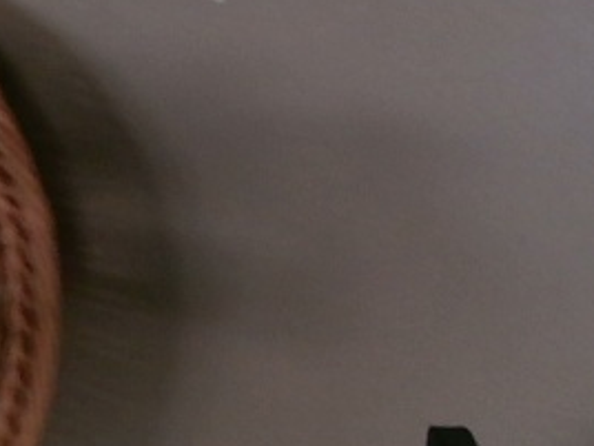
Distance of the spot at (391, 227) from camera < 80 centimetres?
yes

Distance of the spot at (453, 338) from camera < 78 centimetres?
yes

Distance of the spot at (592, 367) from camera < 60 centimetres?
yes

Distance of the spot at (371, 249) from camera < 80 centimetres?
yes

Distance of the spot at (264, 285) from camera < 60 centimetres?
yes

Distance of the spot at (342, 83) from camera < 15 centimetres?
no

